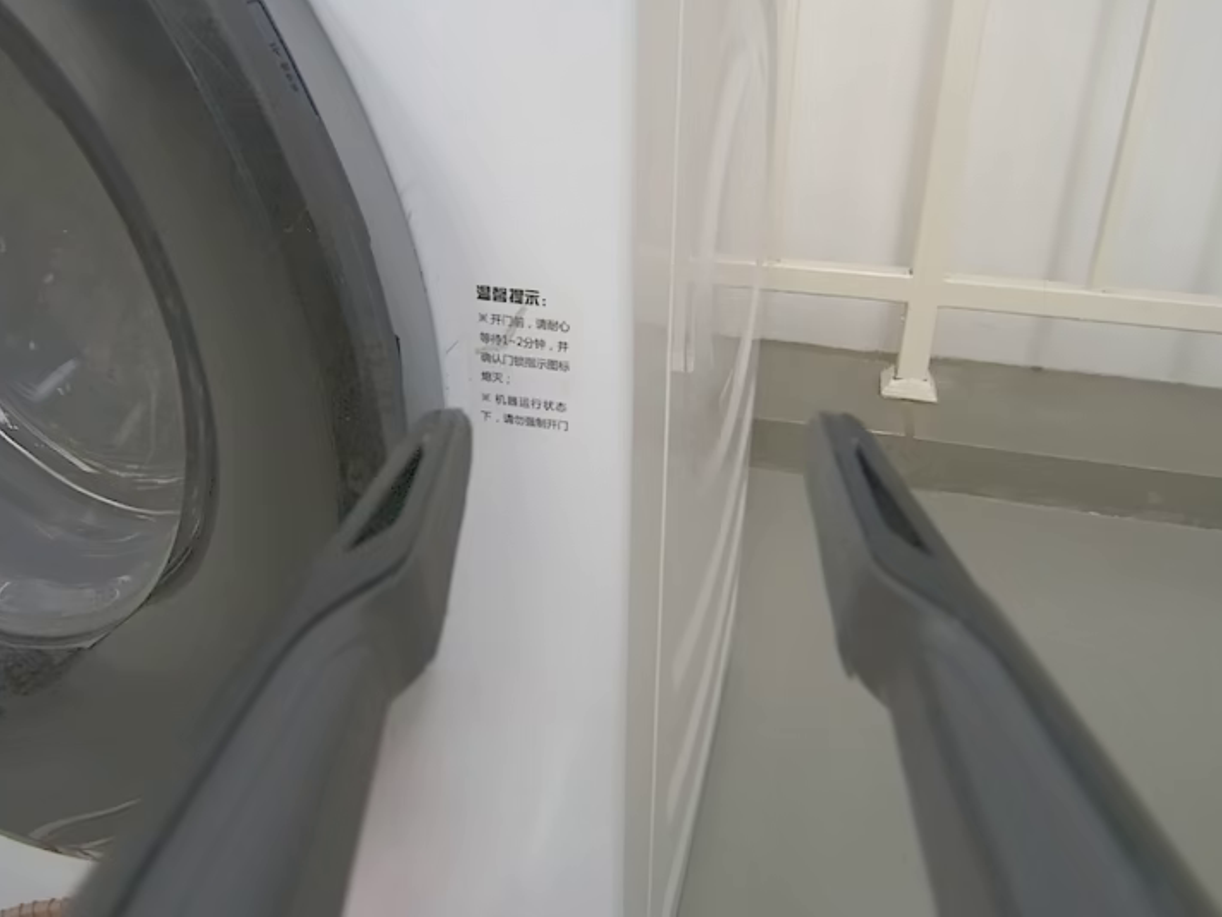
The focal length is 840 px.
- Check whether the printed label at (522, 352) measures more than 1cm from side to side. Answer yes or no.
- Yes
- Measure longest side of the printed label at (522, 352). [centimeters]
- 4.6cm
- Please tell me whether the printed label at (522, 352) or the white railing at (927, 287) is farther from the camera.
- The white railing
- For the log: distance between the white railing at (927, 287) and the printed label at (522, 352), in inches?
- 38.1in
